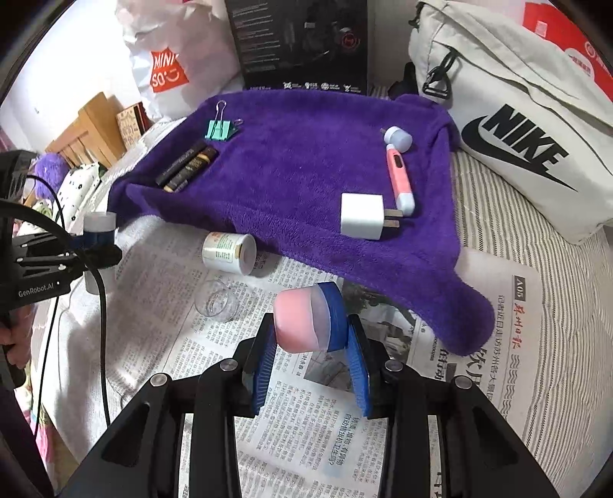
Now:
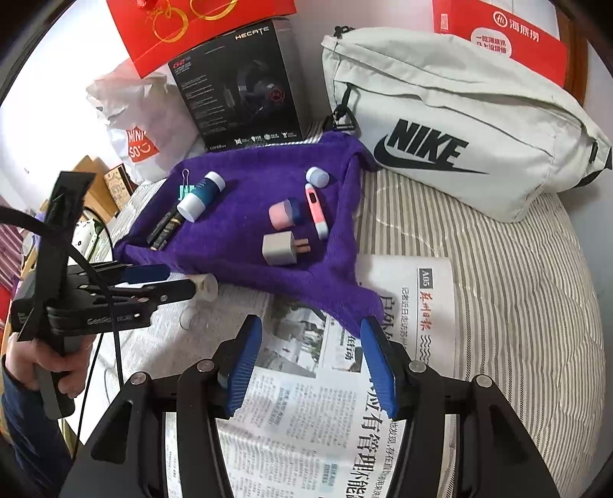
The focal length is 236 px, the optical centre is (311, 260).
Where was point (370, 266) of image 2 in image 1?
[466, 261]
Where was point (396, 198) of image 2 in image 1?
[480, 188]
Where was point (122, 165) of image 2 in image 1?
[138, 103]
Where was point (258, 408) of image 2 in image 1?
[312, 442]
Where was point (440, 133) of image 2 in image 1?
[543, 134]
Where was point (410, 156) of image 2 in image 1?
[506, 146]
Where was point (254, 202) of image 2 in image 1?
[310, 152]
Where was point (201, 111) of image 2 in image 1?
[250, 43]
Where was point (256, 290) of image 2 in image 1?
[317, 268]
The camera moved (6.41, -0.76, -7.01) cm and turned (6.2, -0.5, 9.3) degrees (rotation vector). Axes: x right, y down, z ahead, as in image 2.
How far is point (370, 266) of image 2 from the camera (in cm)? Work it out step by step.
In image 1: (466, 261)
Lens distortion: too large to triangulate
Estimated depth ~ 22.4 cm
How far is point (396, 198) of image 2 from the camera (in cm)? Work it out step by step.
In image 1: (480, 188)
Lens distortion: too large to triangulate
Estimated depth ~ 27.2 cm
